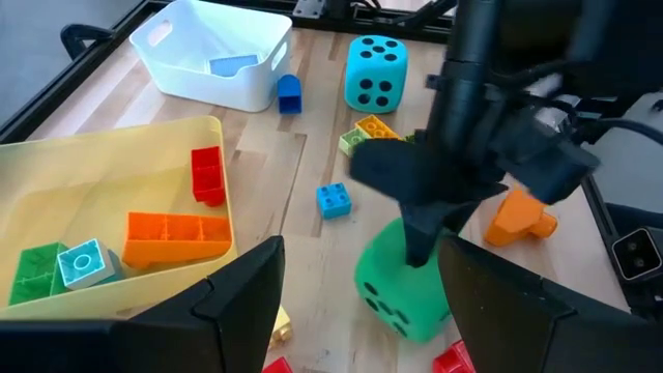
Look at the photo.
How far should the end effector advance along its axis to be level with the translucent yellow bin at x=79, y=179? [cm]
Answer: 27.8 cm
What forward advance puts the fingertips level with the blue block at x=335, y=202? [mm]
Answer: 250 mm
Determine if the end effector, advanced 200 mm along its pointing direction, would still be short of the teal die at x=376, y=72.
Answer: Yes
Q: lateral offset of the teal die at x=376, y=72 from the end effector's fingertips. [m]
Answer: 0.044 m right
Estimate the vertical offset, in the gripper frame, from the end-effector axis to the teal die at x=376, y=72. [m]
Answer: 0.050 m up
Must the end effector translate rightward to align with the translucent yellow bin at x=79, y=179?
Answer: No
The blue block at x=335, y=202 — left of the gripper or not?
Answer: Yes
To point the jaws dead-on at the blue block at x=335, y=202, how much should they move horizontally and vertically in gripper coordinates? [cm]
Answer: 1.0 cm left, then 8.6 cm down
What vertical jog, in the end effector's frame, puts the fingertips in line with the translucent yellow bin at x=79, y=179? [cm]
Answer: 6.9 cm down
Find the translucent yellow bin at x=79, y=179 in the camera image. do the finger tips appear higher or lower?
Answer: Lower
